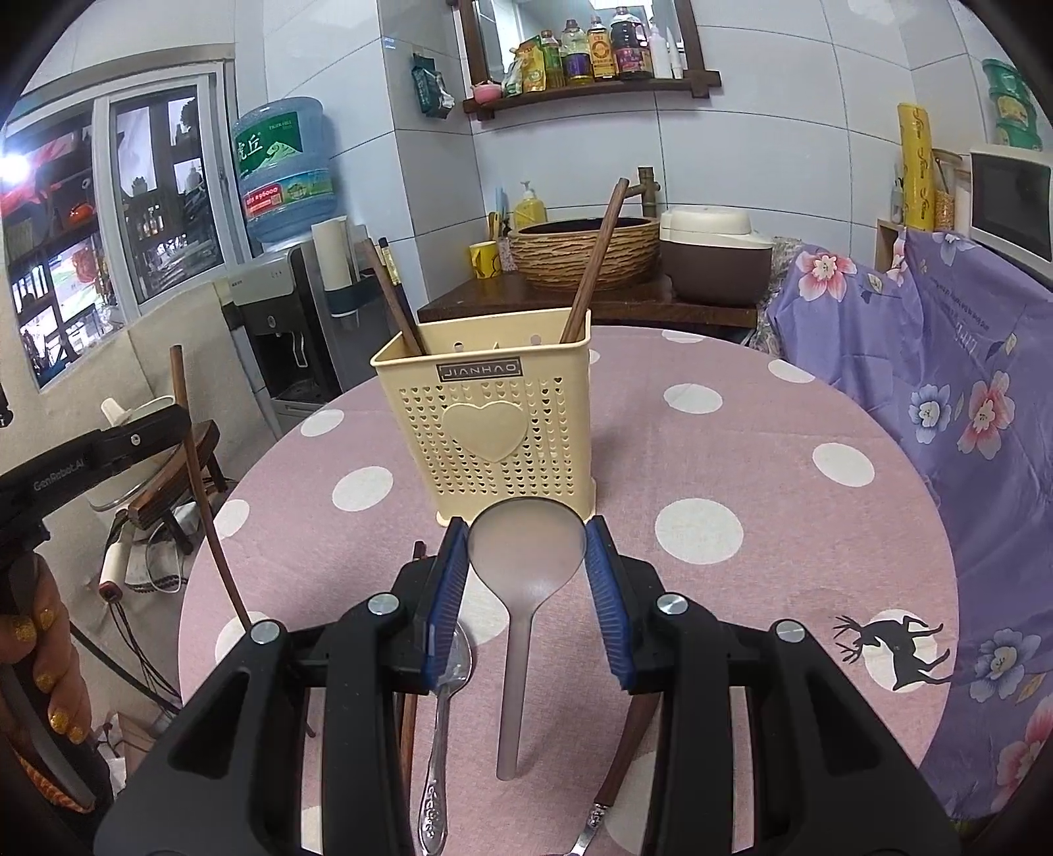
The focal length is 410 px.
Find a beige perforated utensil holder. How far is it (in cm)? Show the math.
Position in the image: (491, 414)
Endpoints: (397, 419), (589, 413)
Size in pixels = √((589 - 397)² + (419 - 413)²) = 192 px
Physical size ≈ 13.1 cm
Depth = focal length × physical size / size in pixels = 410 × 13.1 / 192 = 28.0 cm
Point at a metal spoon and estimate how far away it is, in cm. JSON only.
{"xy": [459, 667], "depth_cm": 21.8}
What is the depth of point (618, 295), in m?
0.819
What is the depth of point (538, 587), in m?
0.114
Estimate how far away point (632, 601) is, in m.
0.078
